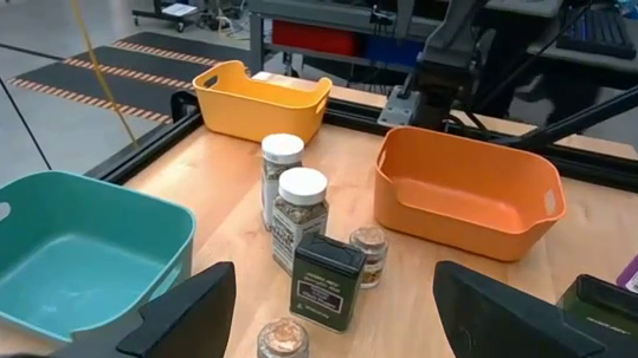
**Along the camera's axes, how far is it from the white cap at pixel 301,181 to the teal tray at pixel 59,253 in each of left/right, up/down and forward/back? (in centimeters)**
left: 25.8cm, then down: 7.4cm, then forward: 3.6cm

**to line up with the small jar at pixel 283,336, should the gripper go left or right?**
left

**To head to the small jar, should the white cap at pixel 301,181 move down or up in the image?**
down

